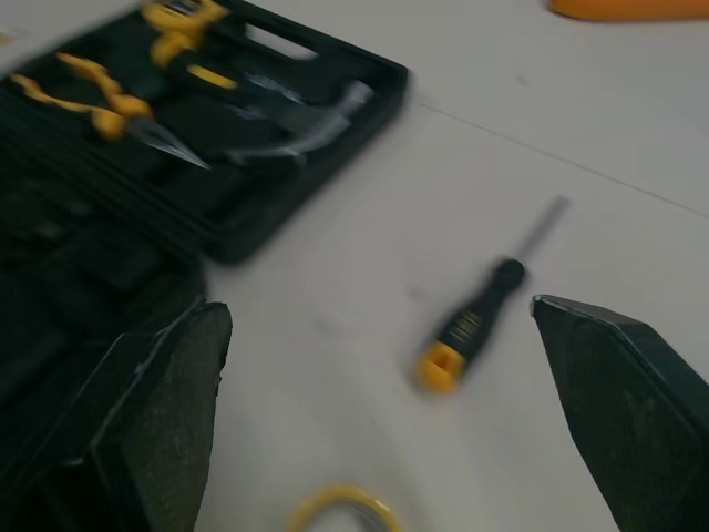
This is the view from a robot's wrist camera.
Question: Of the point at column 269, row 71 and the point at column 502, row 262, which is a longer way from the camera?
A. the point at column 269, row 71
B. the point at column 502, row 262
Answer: A.

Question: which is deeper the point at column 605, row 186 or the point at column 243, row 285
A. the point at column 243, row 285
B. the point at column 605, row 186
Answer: B.

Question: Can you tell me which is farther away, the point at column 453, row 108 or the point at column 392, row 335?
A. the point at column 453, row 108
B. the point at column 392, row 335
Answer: A.

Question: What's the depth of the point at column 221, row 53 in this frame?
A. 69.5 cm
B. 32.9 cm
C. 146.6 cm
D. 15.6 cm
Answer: B.

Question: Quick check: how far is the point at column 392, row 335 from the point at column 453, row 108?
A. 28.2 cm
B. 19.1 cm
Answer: B.

